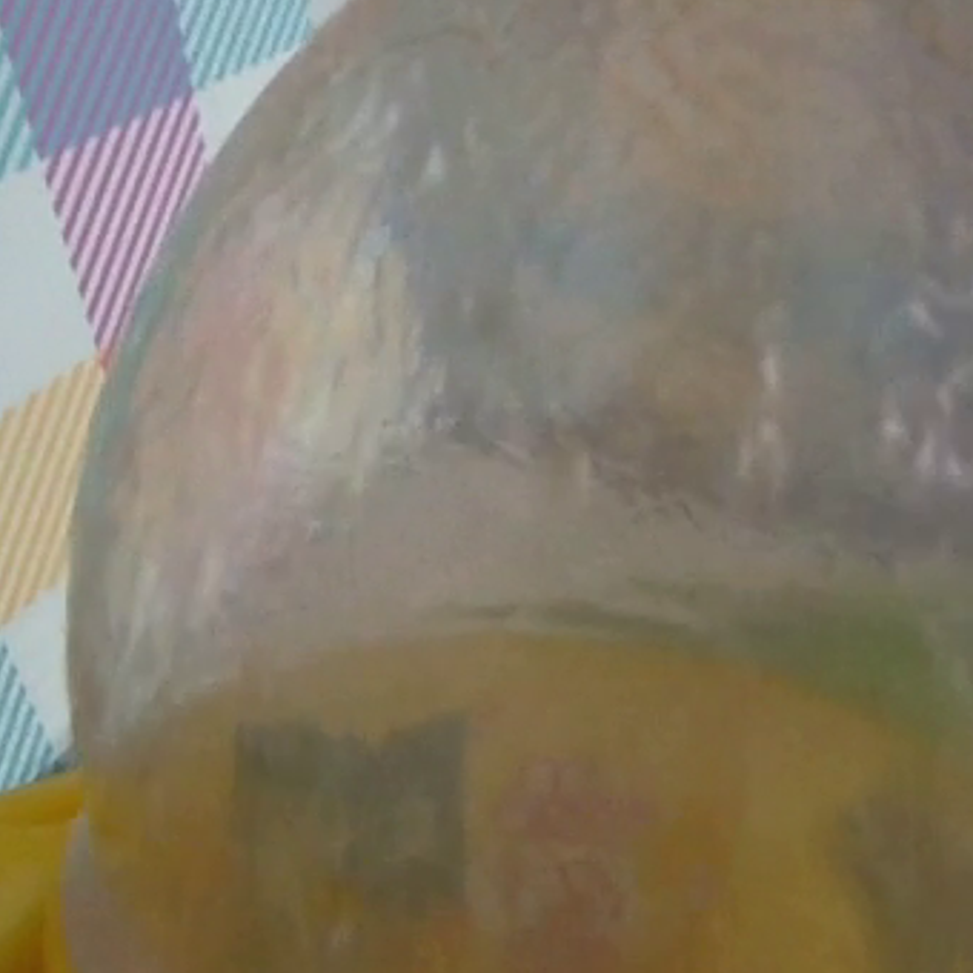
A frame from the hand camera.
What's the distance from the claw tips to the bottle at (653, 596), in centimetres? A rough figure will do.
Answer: 4 cm
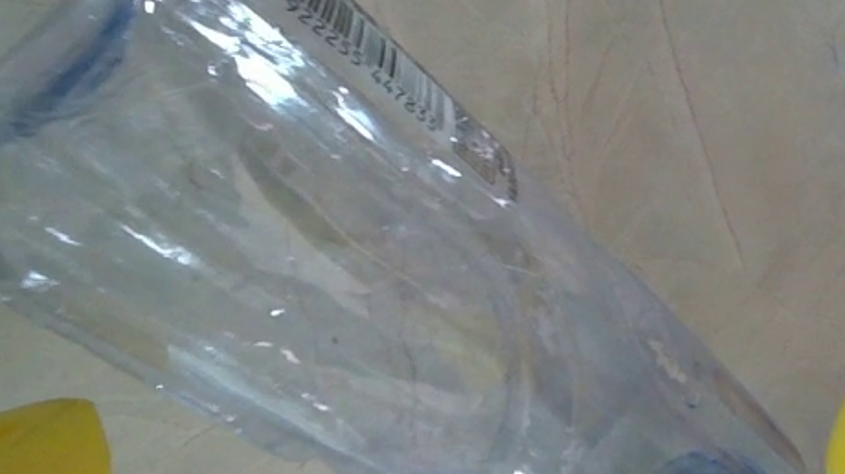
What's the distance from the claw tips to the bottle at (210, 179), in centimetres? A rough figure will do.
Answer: 5 cm
